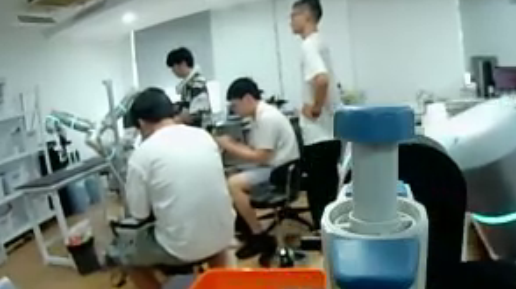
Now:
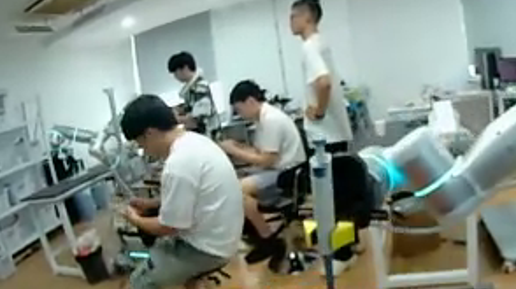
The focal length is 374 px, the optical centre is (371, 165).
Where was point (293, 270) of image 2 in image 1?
[284, 266]
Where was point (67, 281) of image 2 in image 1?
[58, 270]
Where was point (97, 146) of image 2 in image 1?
[94, 137]
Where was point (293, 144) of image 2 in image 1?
[288, 142]
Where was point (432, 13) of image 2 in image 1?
[431, 20]
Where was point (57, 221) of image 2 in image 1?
[50, 212]
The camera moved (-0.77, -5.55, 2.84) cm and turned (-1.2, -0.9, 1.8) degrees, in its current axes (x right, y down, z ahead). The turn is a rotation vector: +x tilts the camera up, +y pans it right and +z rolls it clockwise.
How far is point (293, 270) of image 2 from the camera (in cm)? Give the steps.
Match in image 1: (284, 266)
Lens distortion: small
Without the rotation = (284, 266) rotated by (1.2, 0.9, -1.8) degrees = (294, 260)
Shift in y = 260 − 270 = -10 px
Pixels from centre = 260 − 165 = 95 px
Depth = (focal length × move down − pixels from centre × move ahead) / shift = (374 × (-5.55) − 95 × 2.84) / (-10) = (-2075.7 − 269.8) / (-10) = -2345.5 / (-10) = 234.6 cm
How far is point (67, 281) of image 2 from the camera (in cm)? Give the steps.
Match in image 1: (58, 270)
Lens distortion: too large to triangulate
Depth by eye ≈ 229.2 cm
